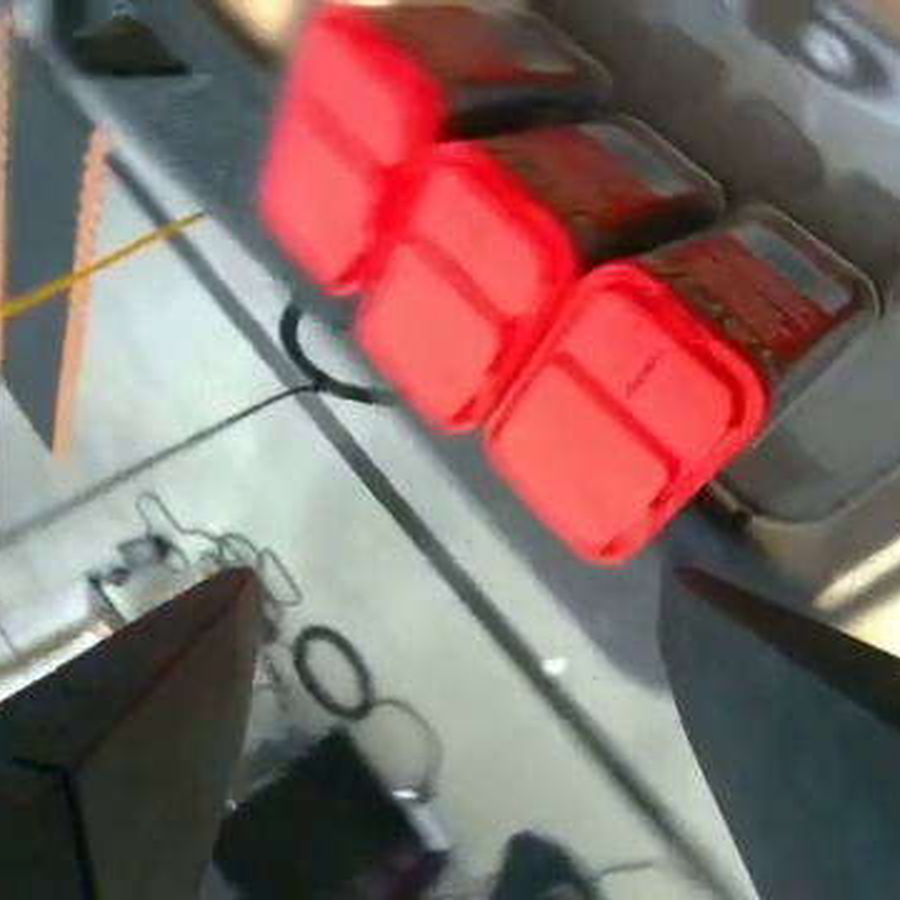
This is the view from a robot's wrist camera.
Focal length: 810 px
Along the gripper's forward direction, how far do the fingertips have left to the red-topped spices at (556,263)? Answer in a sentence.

The along-axis distance from the fingertips to the red-topped spices at (556,263) works out to 3.2 inches.

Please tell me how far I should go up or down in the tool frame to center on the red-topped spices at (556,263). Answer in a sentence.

In the tool frame, the vertical correction needed to align with the red-topped spices at (556,263) is 1.4 inches up.

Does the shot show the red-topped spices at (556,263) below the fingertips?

No.

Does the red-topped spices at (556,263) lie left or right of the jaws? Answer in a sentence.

Horizontally, the red-topped spices at (556,263) is offset from the gripper to the right.

